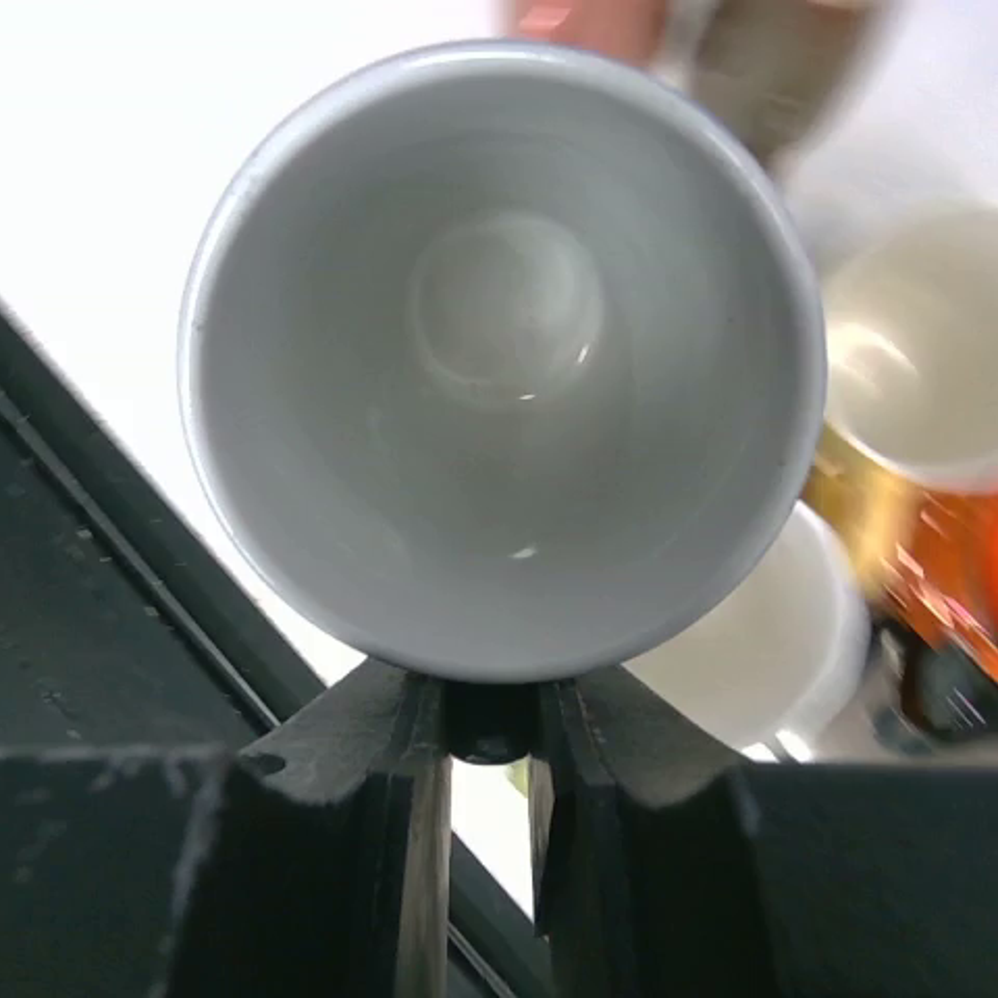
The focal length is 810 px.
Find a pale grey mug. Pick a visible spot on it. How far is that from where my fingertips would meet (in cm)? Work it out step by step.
Where the fingertips would meet: at (493, 606), depth ≈ 14.9 cm
Pale grey mug: at (506, 362), depth ≈ 12.4 cm
Ahead = object depth - fingertip depth = 12.4 - 14.9 = -2.5 cm
Right of the fingertips ≈ 0.2 cm
Down from the fingertips ≈ -4.0 cm
Total distance = √(ahead² + right² + down²) = √((-2.5)² + 0.2² + (-4.0)²) = 4.7 cm
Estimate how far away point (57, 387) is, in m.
0.346
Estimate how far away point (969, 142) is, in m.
0.318
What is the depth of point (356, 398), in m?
0.113
